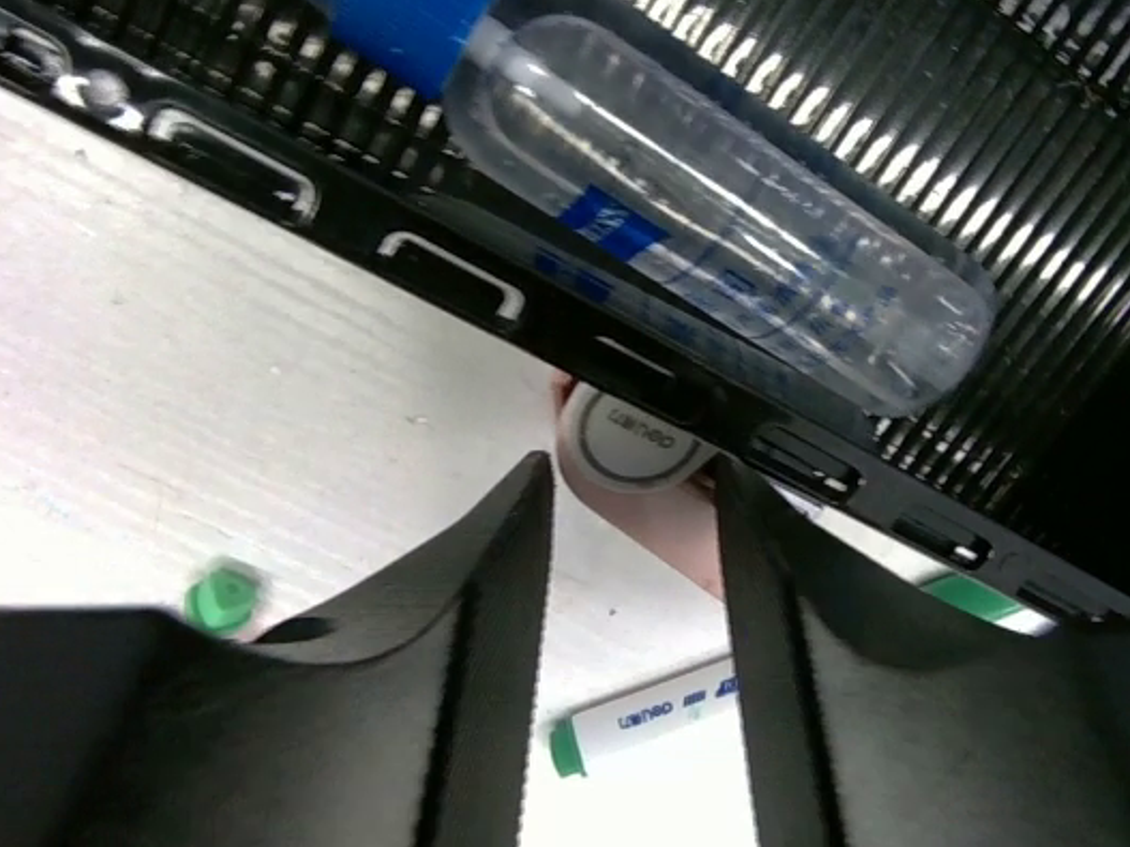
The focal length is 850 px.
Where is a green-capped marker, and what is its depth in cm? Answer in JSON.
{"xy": [221, 601], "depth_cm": 16.2}
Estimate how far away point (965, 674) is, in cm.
4.1
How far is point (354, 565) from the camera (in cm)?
16.9
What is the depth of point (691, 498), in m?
0.15
